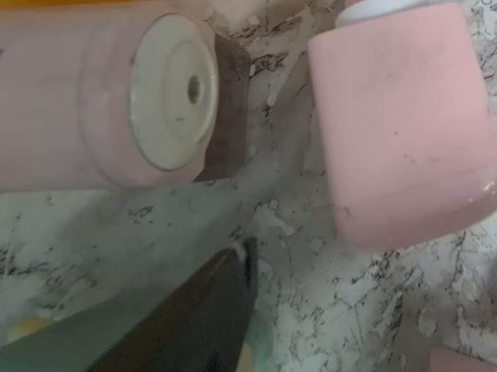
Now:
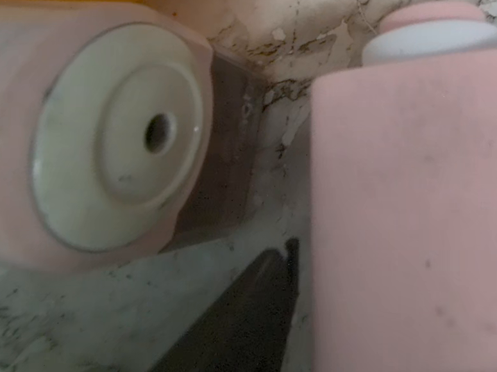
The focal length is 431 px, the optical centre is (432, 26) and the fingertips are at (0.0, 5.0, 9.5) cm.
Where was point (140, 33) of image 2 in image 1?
[175, 20]
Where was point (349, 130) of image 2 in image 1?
[338, 65]
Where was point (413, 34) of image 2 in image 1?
[370, 4]
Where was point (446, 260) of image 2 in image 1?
[406, 129]
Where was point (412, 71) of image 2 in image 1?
[373, 26]
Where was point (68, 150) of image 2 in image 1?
[148, 97]
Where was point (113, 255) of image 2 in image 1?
[173, 176]
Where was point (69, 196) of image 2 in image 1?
[150, 129]
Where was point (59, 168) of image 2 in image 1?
[144, 109]
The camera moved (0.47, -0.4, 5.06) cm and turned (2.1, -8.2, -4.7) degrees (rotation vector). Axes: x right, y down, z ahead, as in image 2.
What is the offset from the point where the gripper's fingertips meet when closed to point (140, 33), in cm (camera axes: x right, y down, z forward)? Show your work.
Same point in image 1: (175, 20)
Lens distortion: small
With the camera's turn undone = (175, 20) rotated by (-2.1, 8.2, 4.7) degrees = (253, 19)
Disparity in x = 253 - 140 = 113 px
Pixels from centre = 253 - 432 = -179 px
Depth = (focal length · move right - pixels from centre · move ahead) / disparity = (431 · 0.47 - (-179) · 5.06) / 113 = (202.57 - (-905.74)) / 113 = 1108.31 / 113 = 9.8 cm
Right of the camera = (x - centre x) · depth / focal length = (140 - 432) · 9.8 / 431 = -6.6 cm
Down from the camera = (y - centre y) · depth / focal length = (33 - 26) · 9.8 / 431 = 0.2 cm
From the fingertips = (right, down, depth) - fingertips = (-6.6, 0.2, 9.8) - (0.0, 5.0, 9.5) = (-6.6, -4.8, 0.3) cm
Between the fingers? no
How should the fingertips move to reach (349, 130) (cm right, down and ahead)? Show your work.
Same point in image 1: (338, 65)
Lens distortion: small
With the camera's turn undone = (338, 65) rotated by (-2.1, 8.2, 4.7) degrees = (397, 75)
Disparity in y = 75 - 130 = -55 px
Pixels from centre = 75 - 26 = 49 px
Depth = (focal length · move down - pixels from centre · move ahead) / disparity = (431 · (-0.4) - 49 · 5.06) / (-55) = (-172.4 - 247.94) / (-55) = -420.34 / (-55) = 7.6 cm
Right of the camera = (x - centre x) · depth / focal length = (349 - 432) · 7.6 / 431 = -1.5 cm
Down from the camera = (y - centre y) · depth / focal length = (130 - 26) · 7.6 / 431 = 1.8 cm
From the fingertips = (right, down, depth) - fingertips = (-1.5, 1.8, 7.6) - (0.0, 5.0, 9.5) = (-1.5, -3.2, -1.9) cm
Between the fingers? no
